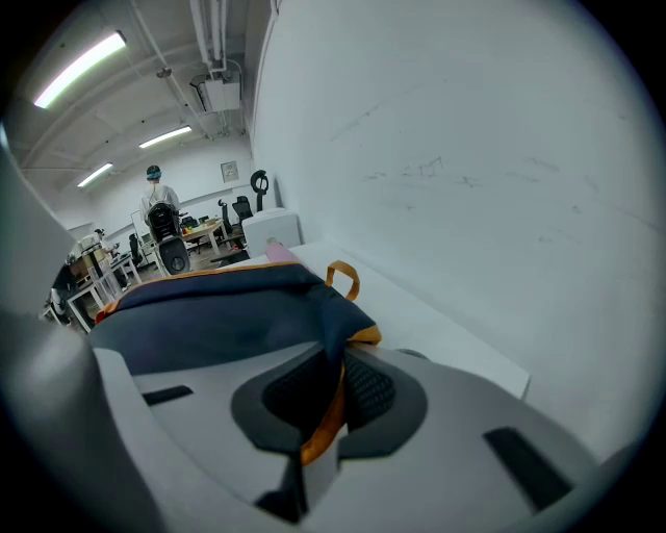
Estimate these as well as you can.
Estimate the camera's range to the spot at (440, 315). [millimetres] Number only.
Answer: 199
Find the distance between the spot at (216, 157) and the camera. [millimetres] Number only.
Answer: 3213
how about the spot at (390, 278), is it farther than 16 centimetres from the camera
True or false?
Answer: true
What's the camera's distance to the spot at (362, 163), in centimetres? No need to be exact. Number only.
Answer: 27
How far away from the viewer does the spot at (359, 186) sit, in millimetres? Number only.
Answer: 306
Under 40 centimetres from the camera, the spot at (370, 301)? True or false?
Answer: true
